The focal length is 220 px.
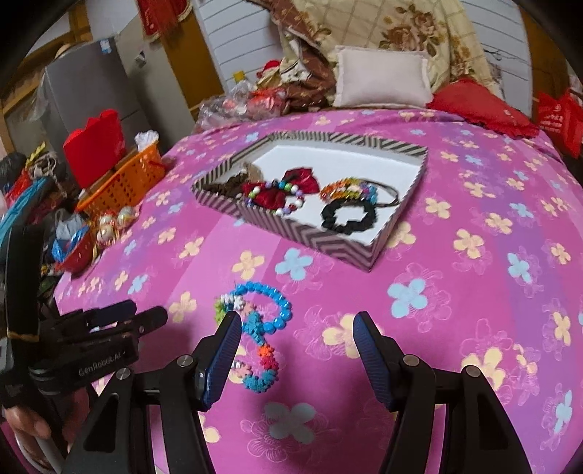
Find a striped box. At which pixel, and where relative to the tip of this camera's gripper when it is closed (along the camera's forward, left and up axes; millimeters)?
(317, 244), offset (91, -23, 51)

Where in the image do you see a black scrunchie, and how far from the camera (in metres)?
(348,217), 0.252 metres

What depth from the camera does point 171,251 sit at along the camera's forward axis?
12.03 inches

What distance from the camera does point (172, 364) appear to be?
7.1 centimetres

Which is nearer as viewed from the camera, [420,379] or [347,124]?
[420,379]

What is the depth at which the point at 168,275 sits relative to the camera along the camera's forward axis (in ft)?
0.885

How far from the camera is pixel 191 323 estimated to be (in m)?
0.211

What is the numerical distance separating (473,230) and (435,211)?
53mm

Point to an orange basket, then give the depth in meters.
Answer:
[128, 179], 0.474 meters

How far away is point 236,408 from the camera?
146mm

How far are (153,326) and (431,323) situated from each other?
229mm

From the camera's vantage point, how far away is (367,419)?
0.120 metres

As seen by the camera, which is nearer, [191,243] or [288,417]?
[288,417]

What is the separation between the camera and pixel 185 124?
1.290m

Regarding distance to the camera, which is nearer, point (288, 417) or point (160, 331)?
point (288, 417)

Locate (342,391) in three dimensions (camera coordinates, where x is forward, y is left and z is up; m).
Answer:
(0.139, -0.035, -0.095)

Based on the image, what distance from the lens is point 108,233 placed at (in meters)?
0.392

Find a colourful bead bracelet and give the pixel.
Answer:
(346, 188)

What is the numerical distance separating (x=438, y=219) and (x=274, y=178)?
0.852 feet

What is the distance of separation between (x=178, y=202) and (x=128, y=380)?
1.404 feet

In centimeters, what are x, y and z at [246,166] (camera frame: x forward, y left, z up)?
(35.5, 7.9, 15.9)
